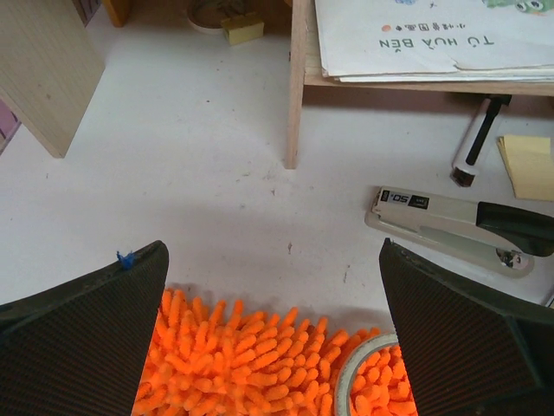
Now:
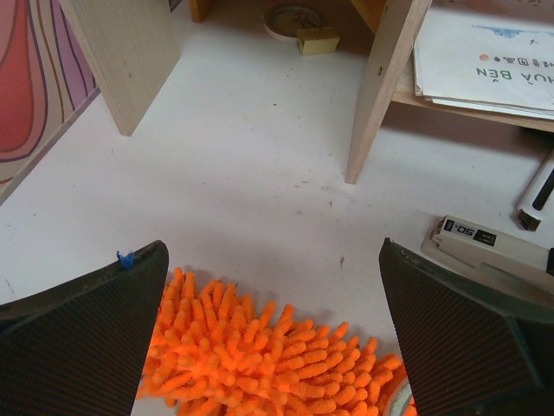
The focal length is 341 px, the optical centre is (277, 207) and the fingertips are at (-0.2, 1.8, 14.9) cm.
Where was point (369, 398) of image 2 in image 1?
[320, 376]
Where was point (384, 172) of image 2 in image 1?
[321, 152]
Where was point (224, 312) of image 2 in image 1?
[174, 319]
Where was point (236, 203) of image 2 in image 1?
[180, 207]
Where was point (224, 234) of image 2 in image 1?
[171, 241]
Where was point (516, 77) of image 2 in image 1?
[417, 44]
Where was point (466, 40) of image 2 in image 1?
[368, 12]
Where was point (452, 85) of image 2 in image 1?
[356, 61]
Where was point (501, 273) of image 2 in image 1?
[439, 233]
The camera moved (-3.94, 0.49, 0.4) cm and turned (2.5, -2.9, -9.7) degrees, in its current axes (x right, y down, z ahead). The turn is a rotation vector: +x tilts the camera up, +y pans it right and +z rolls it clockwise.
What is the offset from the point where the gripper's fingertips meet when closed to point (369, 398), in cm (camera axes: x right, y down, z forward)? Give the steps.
Same point in image 1: (320, 376)
Lens distortion: small
Without the rotation = (320, 376) rotated by (-2.5, 2.9, 9.7) degrees = (307, 402)
Shift in x = 307 - 369 = -62 px
Pixels from centre = 307 - 277 = 30 px
Depth = (focal length × move right - pixels from centre × move ahead) / shift = (341 × (-3.94) - 30 × 0.4) / (-62) = (-1343.54 - 12) / (-62) = -1355.54 / (-62) = 21.9 cm
Right of the camera = (x - centre x) × depth / focal length = (369 - 277) × 21.9 / 341 = 5.9 cm
Down from the camera = (y - centre y) × depth / focal length = (398 - 207) × 21.9 / 341 = 12.3 cm
Offset = (right, down, depth) - fingertips = (5.9, 12.3, 21.9) - (-0.2, 1.8, 14.9) = (6.1, 10.5, 7.0) cm
Between the fingers? no
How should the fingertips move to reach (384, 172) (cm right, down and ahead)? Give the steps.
Same point in image 1: (321, 152)
Lens distortion: small
Without the rotation = (321, 152) rotated by (-2.5, 2.9, 9.7) degrees = (346, 176)
Shift in x = 346 - 384 = -38 px
Pixels from centre = 346 - 277 = 69 px
Depth = (focal length × move right - pixels from centre × move ahead) / shift = (341 × (-3.94) - 69 × 0.4) / (-38) = (-1343.54 - 27.6) / (-38) = -1371.14 / (-38) = 36.1 cm
Right of the camera = (x - centre x) × depth / focal length = (384 - 277) × 36.1 / 341 = 11.3 cm
Down from the camera = (y - centre y) × depth / focal length = (172 - 207) × 36.1 / 341 = -3.7 cm
Offset = (right, down, depth) - fingertips = (11.3, -3.7, 36.1) - (-0.2, 1.8, 14.9) = (11.5, -5.5, 21.2) cm
Between the fingers? no
